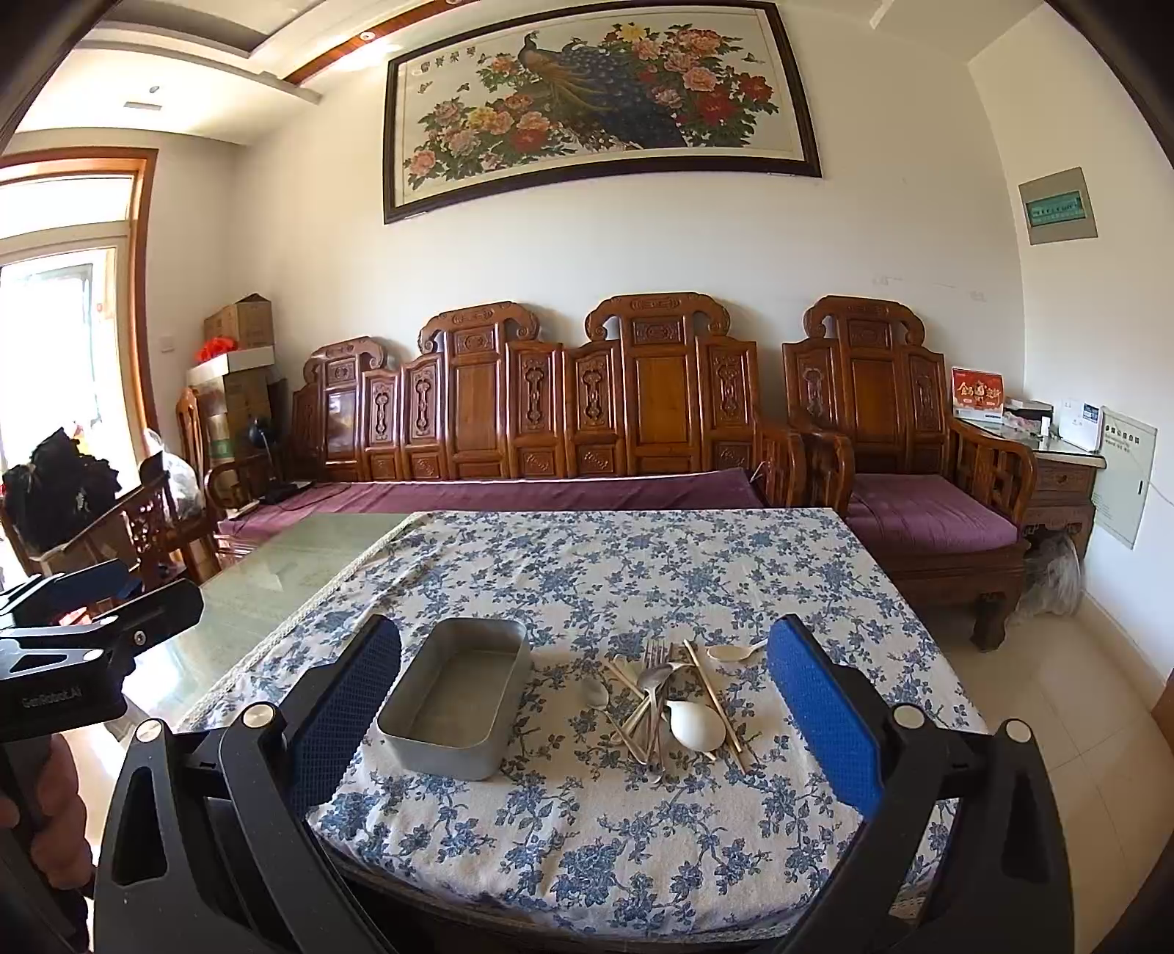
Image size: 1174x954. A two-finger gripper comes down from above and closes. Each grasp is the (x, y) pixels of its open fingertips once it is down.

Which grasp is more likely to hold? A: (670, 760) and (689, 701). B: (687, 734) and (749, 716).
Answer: A

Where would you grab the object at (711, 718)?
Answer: [[663, 738], [722, 708]]

